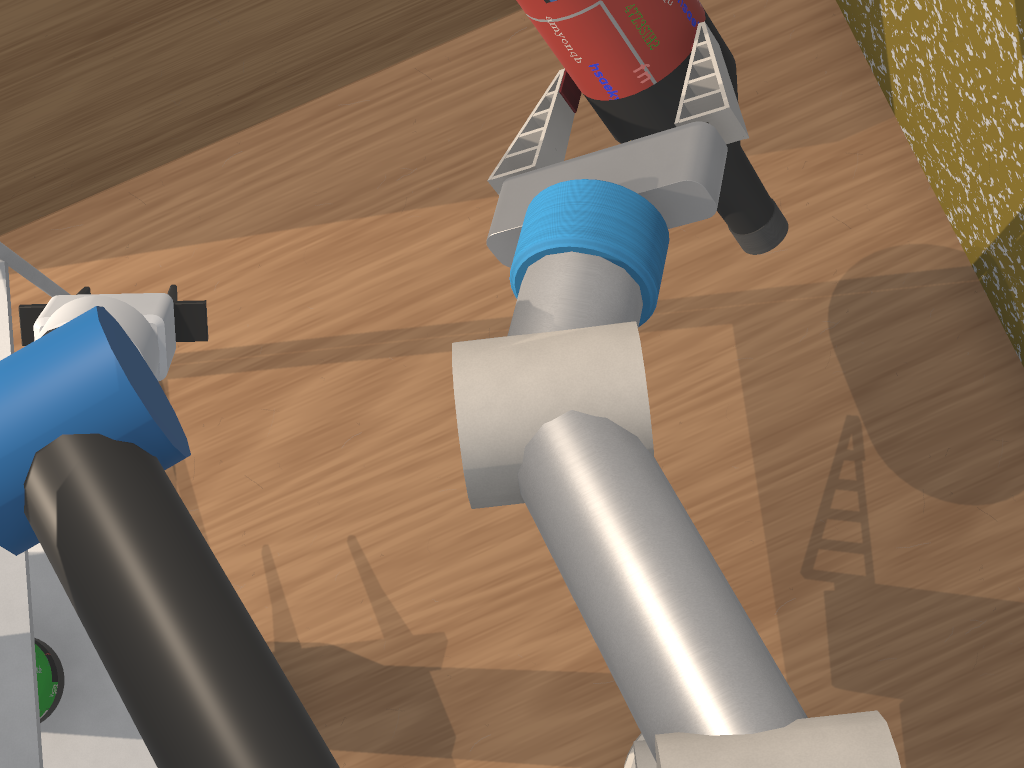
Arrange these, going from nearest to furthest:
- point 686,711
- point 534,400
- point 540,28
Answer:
1. point 686,711
2. point 534,400
3. point 540,28

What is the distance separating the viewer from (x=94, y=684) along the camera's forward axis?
1.19m

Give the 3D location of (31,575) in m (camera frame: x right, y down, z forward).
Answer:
(-0.348, 0.139, 1.202)

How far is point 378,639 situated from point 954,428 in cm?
44.0

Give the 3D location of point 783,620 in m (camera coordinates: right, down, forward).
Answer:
(0.192, 0.167, 1.176)

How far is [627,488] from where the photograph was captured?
25.93 inches

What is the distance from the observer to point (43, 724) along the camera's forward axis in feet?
3.88

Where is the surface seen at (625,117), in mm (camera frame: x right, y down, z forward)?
(58, -137, 855)

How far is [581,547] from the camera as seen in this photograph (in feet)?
2.14

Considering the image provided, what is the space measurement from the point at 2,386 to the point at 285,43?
73.8 centimetres

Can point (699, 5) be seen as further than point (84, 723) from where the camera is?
No

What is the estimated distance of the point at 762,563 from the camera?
3.884 feet

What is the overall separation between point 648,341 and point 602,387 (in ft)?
1.75

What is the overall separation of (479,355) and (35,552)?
61.8 cm

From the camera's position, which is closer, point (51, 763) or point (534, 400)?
point (534, 400)

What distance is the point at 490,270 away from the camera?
1233mm

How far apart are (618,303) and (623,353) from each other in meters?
0.05

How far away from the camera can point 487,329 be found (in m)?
1.23

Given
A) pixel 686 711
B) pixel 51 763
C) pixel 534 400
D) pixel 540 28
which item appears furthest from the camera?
pixel 51 763

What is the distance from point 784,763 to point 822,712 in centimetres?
62.0

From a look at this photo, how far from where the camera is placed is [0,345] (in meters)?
0.92

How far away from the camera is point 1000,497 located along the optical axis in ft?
3.88

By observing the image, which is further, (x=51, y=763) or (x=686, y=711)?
(x=51, y=763)
